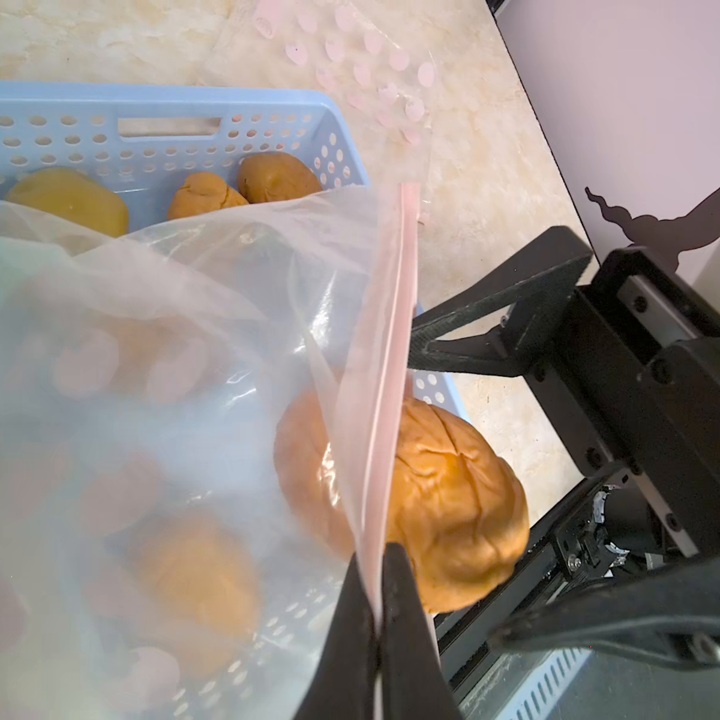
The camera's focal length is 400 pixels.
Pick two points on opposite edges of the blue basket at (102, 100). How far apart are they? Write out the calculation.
Actual span ~ 8.6 cm
Opposite edges: (130, 212), (134, 86)
Span in the image = sqrt((134 - 130)**2 + (212 - 86)**2) = 126 px
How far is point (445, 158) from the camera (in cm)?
51.6
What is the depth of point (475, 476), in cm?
12.2
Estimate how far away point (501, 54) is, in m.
0.665
